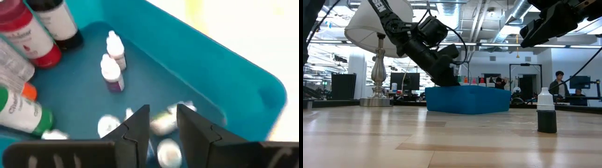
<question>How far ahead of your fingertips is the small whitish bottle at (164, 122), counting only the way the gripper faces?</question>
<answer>The small whitish bottle at (164, 122): 2.2 centimetres.</answer>
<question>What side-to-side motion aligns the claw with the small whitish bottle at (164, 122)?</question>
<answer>0.3 centimetres to the right, more or less.</answer>
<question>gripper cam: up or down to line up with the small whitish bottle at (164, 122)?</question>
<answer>Down in the wrist-cam view.</answer>
